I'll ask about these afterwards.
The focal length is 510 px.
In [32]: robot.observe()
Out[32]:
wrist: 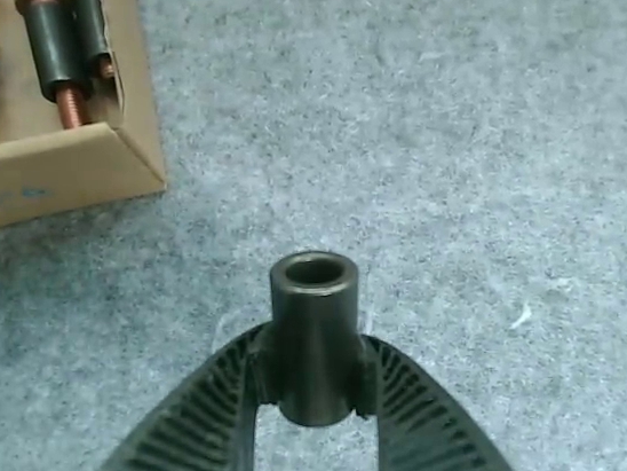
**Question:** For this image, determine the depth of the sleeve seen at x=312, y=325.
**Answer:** The sleeve seen at x=312, y=325 sits about 10.8 cm away.

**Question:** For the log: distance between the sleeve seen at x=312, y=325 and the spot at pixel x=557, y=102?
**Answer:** The distance is about 16.1 cm.

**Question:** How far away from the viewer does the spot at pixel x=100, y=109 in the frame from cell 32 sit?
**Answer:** The depth is 21.4 cm.

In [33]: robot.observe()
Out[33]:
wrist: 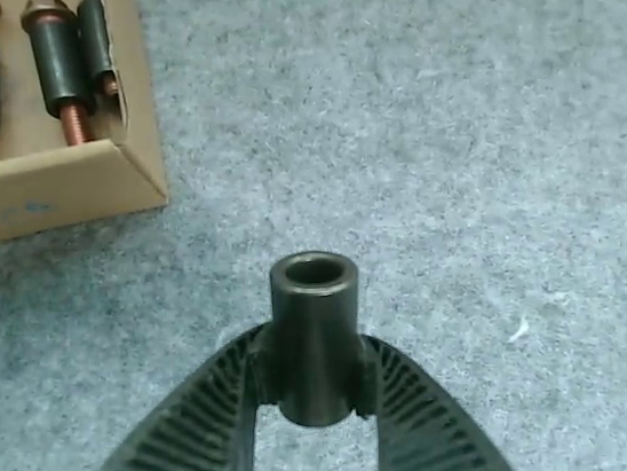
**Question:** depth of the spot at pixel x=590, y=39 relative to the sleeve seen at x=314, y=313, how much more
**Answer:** Around 11.8 cm deeper.

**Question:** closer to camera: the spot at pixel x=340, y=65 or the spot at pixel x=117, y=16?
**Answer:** The spot at pixel x=117, y=16 is closer.

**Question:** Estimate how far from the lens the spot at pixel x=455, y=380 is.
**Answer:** I'd estimate 18.8 cm.

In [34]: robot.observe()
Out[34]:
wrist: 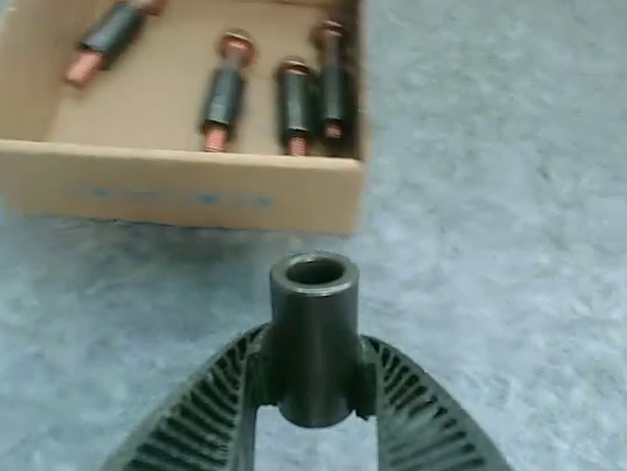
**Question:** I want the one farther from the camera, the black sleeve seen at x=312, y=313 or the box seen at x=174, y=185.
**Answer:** The box is further away.

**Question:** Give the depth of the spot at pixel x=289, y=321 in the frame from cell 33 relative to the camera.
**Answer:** Estimated at 10.6 cm.

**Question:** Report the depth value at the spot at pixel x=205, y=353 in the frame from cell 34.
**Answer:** I'd say 21.2 cm.

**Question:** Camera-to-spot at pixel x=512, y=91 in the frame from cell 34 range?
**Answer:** Close to 27.4 cm.

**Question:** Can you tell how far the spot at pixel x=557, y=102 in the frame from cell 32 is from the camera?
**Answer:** Roughly 20.9 cm.

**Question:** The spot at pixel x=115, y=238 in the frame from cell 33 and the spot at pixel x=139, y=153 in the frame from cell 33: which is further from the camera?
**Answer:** The spot at pixel x=115, y=238 in the frame from cell 33.

